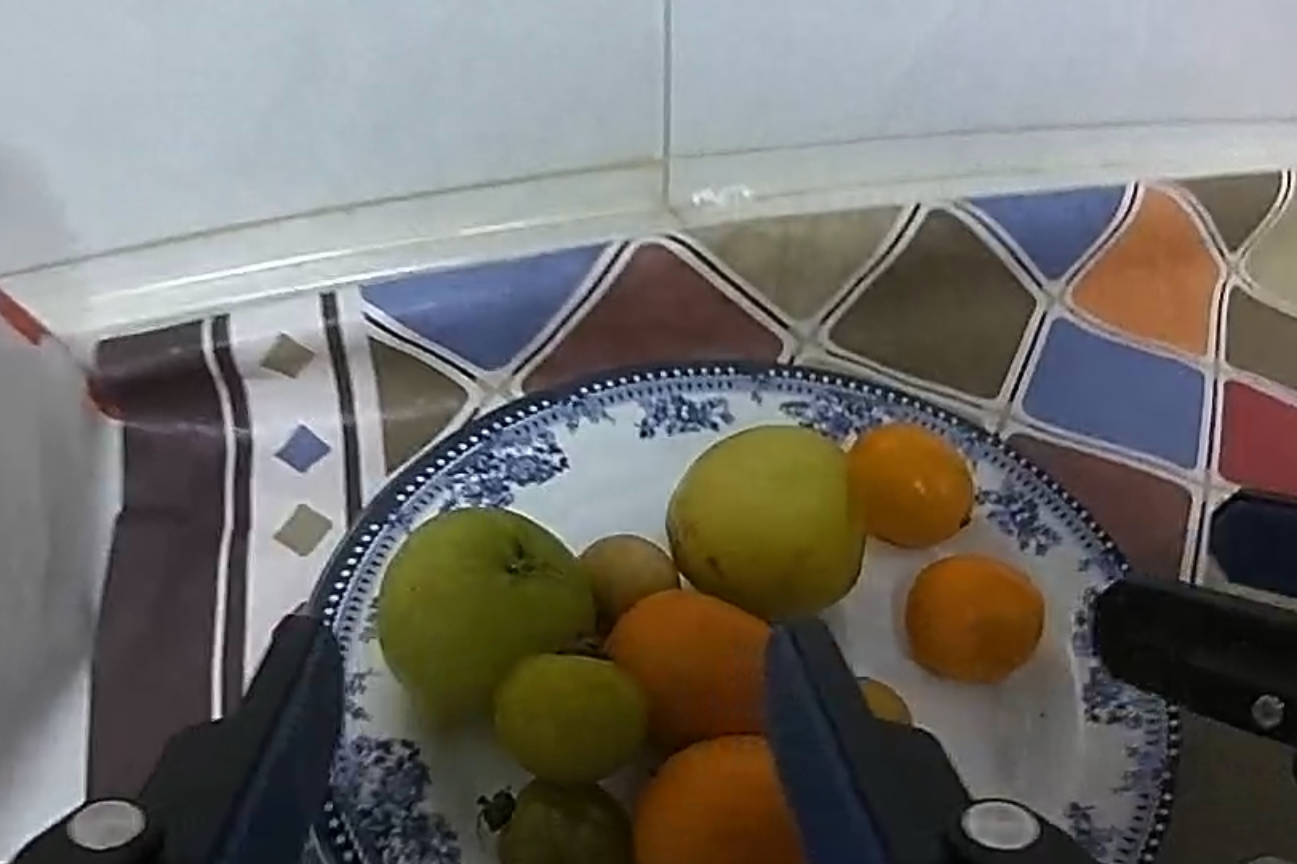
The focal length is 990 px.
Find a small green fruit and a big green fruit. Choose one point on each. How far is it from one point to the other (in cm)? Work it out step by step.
Small green fruit: at (566, 716), depth ≈ 18.0 cm
Big green fruit: at (485, 612), depth ≈ 20.2 cm
Gap across the image ≈ 2.3 cm
Depth gap = 20.2 − 18.0 = 2.2 cm
Total distance = √(gap across the image² + depth gap²) = √(2.3² + 2.2²) = 3.2 cm
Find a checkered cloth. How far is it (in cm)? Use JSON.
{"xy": [1281, 404], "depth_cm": 30.0}
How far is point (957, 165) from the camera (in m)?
0.337
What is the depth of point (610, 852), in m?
0.176
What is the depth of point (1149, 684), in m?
0.128
